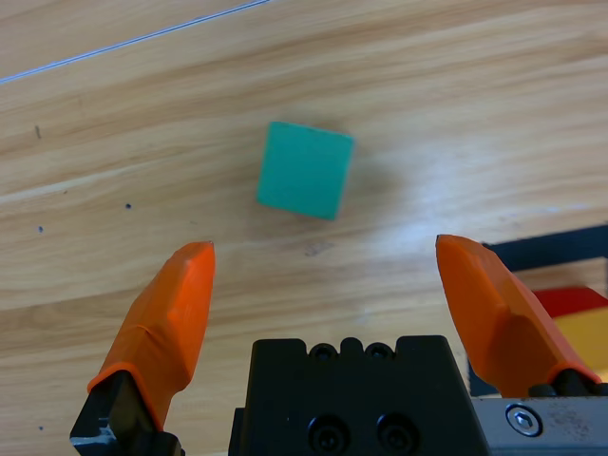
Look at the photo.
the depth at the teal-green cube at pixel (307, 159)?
Roughly 17.4 centimeters.
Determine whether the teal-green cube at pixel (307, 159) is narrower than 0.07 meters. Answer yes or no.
yes
